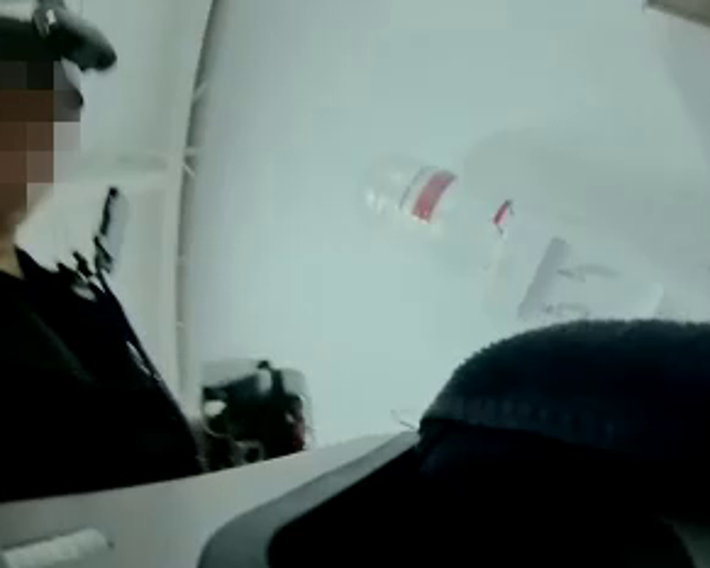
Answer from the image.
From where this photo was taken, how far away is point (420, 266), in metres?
roughly 1.516 metres
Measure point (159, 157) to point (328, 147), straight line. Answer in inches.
roughly 44.9 inches
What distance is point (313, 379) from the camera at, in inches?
roughly 83.6 inches
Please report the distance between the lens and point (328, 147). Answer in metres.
roughly 1.598 metres
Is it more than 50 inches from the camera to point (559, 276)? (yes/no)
no
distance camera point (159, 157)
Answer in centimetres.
roughly 207.9 centimetres
